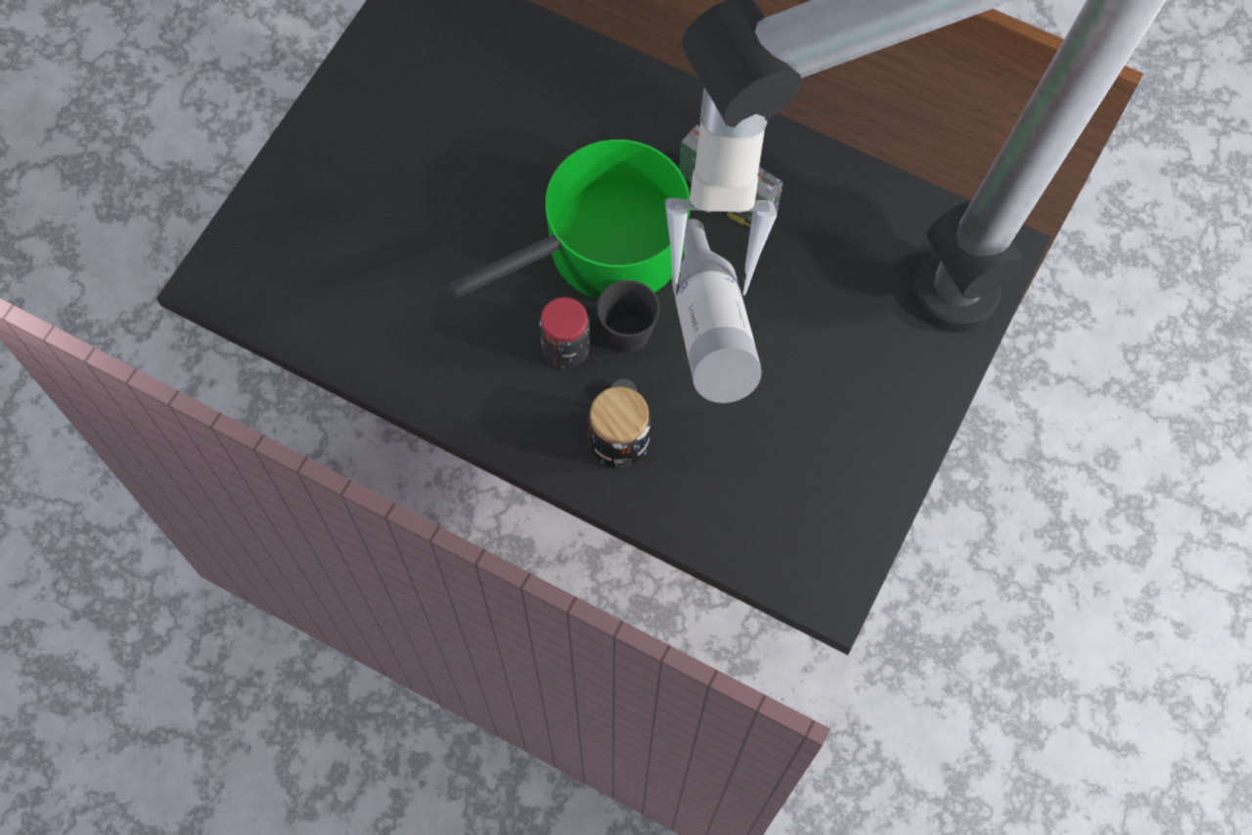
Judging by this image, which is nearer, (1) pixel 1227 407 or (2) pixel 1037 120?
(2) pixel 1037 120

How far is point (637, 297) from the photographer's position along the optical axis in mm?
2279

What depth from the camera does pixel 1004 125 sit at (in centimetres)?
244.1

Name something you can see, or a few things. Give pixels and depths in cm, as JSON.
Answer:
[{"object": "bottle", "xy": [714, 323], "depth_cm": 182.3}, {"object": "pot", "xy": [602, 220], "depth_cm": 237.5}]

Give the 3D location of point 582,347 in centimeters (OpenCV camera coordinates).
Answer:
(-6.0, -9.6, 224.5)

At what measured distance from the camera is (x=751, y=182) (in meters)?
1.80

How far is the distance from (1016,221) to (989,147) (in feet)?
1.50

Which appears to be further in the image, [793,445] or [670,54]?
[670,54]

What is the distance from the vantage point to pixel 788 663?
2959 mm

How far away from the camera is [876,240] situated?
2.37 m

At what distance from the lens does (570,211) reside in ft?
7.81

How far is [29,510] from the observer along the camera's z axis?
10.018 ft

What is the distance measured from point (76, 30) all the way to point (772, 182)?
1842 mm

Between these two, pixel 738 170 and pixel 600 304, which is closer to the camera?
pixel 738 170

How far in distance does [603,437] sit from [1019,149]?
638 mm

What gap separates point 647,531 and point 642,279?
0.35m

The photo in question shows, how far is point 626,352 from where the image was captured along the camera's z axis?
7.548 ft

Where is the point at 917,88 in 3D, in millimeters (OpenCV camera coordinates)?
(440, -496, 2466)
